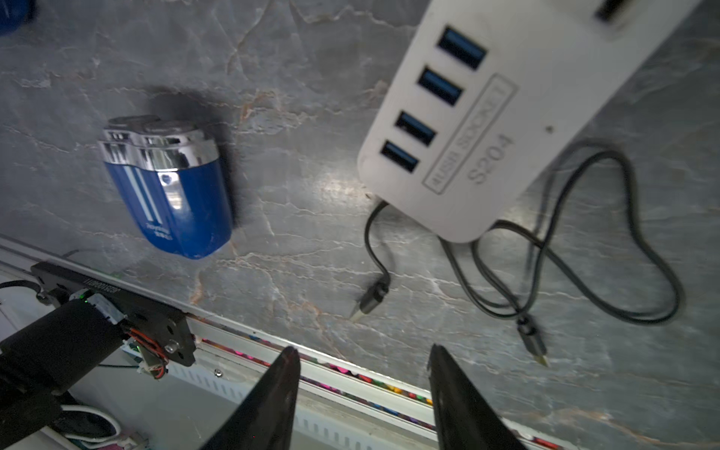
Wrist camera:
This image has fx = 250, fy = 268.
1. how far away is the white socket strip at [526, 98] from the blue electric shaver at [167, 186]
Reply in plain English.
Close to 5.8 inches.
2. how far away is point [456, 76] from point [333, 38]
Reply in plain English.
Close to 2.3 inches.
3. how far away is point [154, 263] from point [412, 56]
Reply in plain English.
Close to 9.6 inches.
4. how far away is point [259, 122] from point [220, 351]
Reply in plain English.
Close to 8.5 inches.
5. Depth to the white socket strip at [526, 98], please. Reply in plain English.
Roughly 2.7 inches.
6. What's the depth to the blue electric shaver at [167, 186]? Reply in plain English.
It's about 4.7 inches away.
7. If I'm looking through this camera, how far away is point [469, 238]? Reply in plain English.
3.5 inches.
